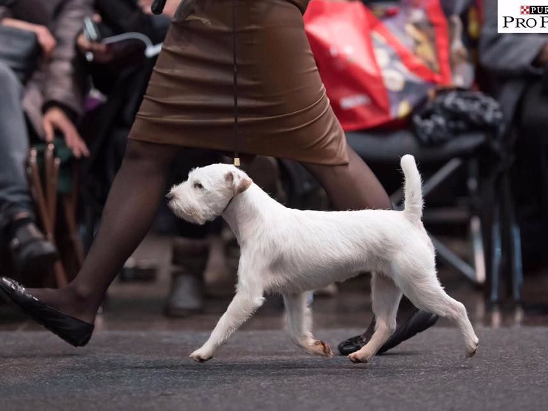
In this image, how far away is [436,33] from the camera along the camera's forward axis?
10.1 m

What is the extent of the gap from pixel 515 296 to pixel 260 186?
10.6ft

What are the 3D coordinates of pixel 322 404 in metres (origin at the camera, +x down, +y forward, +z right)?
(0.44, 4.70, 0.11)

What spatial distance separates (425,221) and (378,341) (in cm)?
629

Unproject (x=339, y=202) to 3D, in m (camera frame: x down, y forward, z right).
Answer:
(-0.01, 6.27, 0.19)

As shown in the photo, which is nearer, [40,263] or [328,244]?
[328,244]

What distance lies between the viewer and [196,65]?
6220 mm

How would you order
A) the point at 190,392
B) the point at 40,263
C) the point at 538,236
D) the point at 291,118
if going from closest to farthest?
the point at 190,392, the point at 291,118, the point at 40,263, the point at 538,236

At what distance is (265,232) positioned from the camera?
5692mm

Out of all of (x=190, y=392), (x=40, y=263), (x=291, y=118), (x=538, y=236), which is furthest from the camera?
(x=538, y=236)

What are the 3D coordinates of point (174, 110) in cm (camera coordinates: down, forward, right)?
(-28, 621, -29)

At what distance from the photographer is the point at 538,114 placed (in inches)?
370

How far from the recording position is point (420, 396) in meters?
4.93

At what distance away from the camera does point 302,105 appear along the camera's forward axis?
6164 millimetres

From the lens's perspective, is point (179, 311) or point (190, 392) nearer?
point (190, 392)

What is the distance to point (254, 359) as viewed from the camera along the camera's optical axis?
21.1 feet

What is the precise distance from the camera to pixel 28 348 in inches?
277

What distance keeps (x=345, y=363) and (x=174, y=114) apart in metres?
0.87

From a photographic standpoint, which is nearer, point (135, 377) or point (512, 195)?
point (135, 377)

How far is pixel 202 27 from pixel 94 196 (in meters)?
3.92

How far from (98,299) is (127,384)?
3.02 feet

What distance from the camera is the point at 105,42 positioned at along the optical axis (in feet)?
31.6

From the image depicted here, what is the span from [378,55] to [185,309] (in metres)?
1.51
